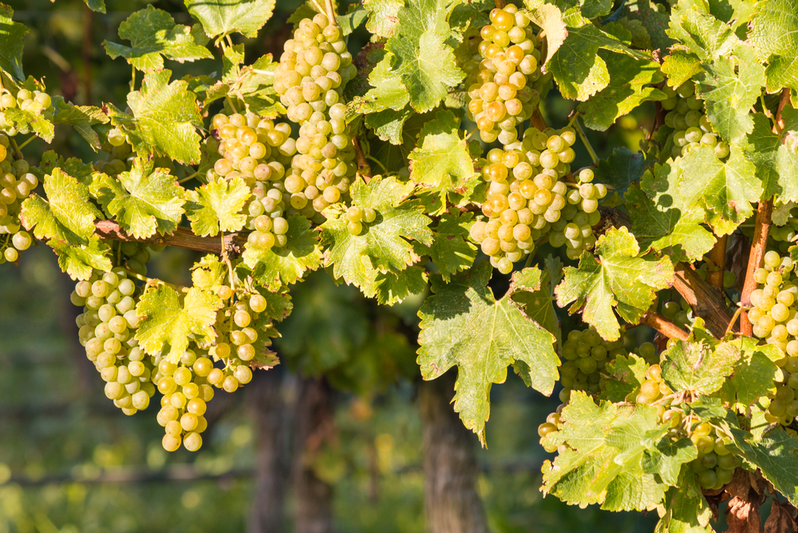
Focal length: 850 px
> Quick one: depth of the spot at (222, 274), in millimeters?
The depth is 658mm.
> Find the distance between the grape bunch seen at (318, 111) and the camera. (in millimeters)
It's roughly 639mm from the lens.
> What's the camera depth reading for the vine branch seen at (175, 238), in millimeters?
I'd estimate 682mm.
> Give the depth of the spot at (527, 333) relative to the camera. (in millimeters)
659mm, roughly.
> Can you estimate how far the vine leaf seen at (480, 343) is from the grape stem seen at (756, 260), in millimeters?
Estimated: 223mm.
